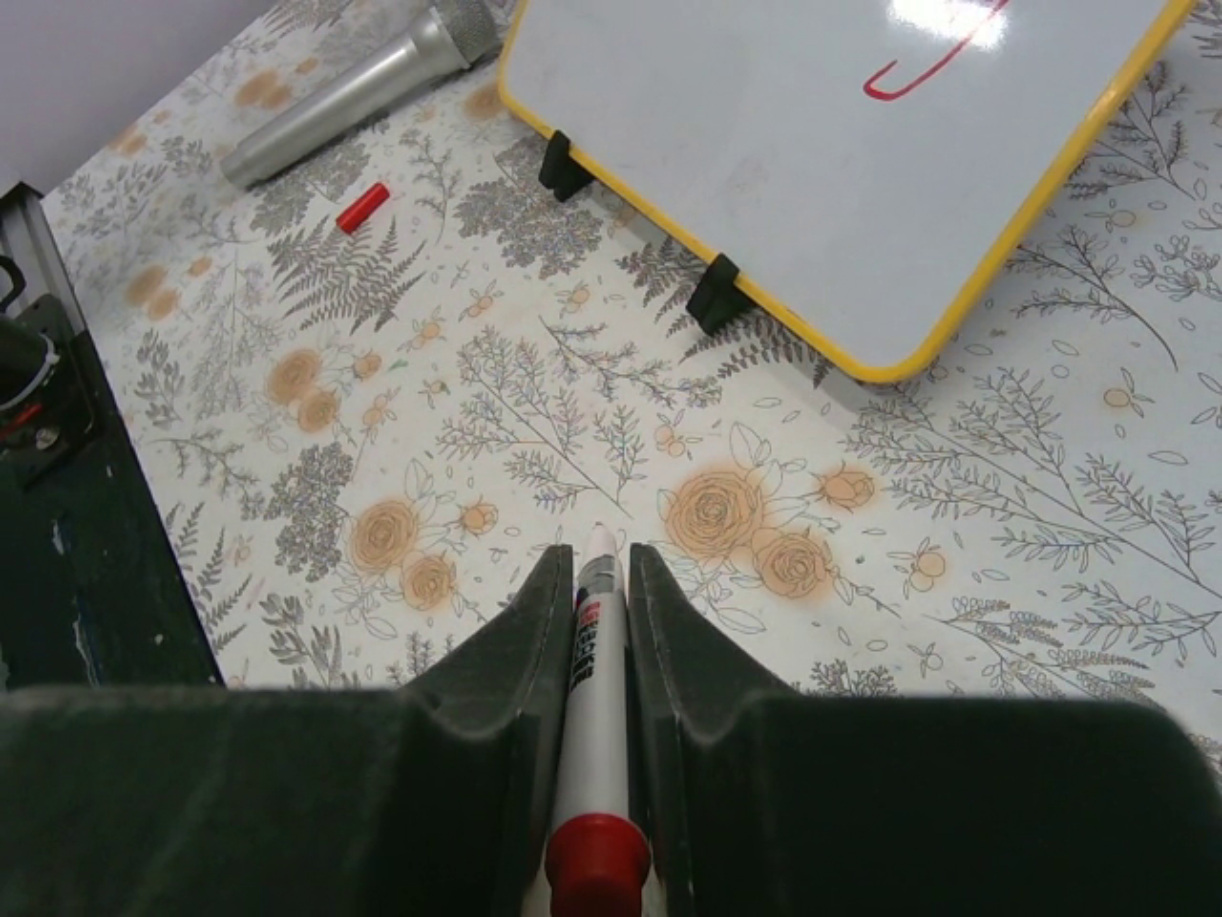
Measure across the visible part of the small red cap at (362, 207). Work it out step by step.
Actual span ≈ 4.2 cm
Edge pixels: (341, 229), (384, 186)
Apparent span = √((384 - 341)² + (229 - 186)²) = 61 px
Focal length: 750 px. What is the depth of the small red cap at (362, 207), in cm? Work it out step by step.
Distance from the camera = focal length · actual span / apparent span = 750 · 4.2 / 61 = 51.6 cm
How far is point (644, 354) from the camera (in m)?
0.38
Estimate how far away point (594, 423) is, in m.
0.37
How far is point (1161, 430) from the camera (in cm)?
27.6
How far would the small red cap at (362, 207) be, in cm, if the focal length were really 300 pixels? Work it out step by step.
Distance from the camera = focal length · actual span / apparent span = 300 · 4.2 / 61 = 20.7 cm
